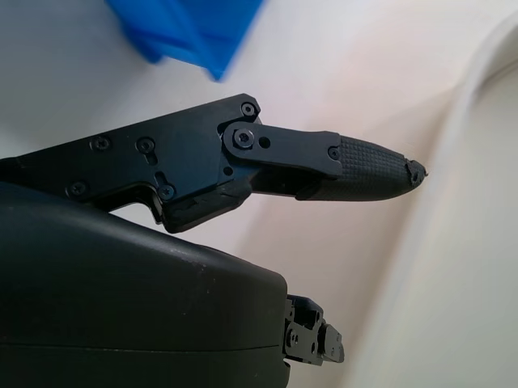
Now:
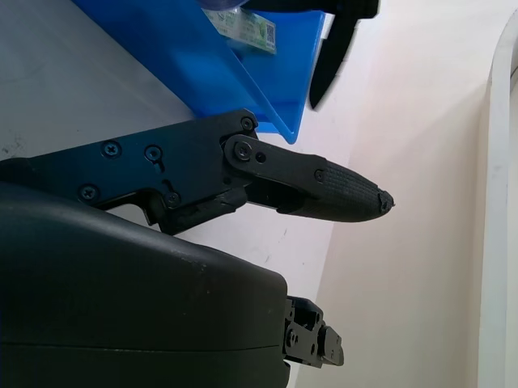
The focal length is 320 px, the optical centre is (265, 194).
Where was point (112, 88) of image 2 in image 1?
out of view
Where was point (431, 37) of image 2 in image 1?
[410, 25]
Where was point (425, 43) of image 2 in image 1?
[403, 30]
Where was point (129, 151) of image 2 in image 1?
on the gripper
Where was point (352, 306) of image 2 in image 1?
[267, 264]
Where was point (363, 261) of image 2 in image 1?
[287, 225]
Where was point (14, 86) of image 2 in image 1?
out of view
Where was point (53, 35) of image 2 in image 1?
out of view
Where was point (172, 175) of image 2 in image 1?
on the gripper
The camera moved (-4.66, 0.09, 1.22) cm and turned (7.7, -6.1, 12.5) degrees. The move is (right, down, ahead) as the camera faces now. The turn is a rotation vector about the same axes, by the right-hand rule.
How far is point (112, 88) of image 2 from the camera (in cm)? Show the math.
Match in image 1: out of view, so can't triangulate
Depth by eye ≈ 18.9 cm
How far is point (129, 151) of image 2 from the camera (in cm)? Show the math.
Match in image 1: it moves with the camera, so can't triangulate
Depth by eye ≈ 7.1 cm
